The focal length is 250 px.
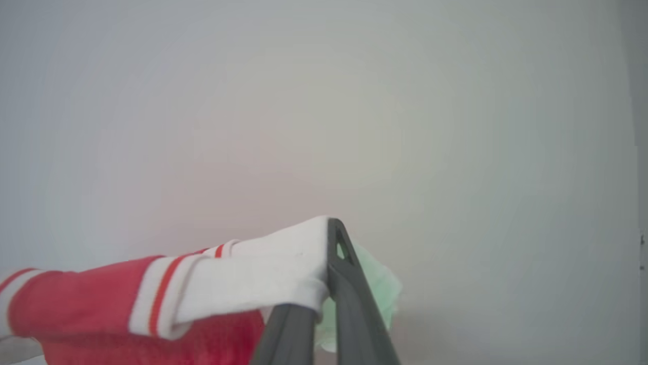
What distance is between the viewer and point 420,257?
283 mm

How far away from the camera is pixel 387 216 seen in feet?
0.961

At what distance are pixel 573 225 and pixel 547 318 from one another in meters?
0.105

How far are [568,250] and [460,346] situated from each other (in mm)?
157

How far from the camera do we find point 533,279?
10.17 inches

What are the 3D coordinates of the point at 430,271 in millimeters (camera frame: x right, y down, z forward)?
(119, 99, 282)

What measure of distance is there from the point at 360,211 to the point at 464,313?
0.532 feet

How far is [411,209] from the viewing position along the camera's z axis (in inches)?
11.35

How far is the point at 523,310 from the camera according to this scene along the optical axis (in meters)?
0.267

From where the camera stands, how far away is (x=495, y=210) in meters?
0.276

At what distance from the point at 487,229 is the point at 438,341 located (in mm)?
143

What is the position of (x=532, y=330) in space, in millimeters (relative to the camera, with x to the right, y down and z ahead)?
(230, 163, 270)

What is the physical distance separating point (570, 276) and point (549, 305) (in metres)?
0.038

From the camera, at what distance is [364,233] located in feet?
0.974

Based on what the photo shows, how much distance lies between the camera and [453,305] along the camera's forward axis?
28.1cm

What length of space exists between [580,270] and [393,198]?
8.02 inches

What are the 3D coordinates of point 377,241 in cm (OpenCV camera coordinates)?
(6.1, 6.9, 29.2)

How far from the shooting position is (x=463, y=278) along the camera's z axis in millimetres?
275
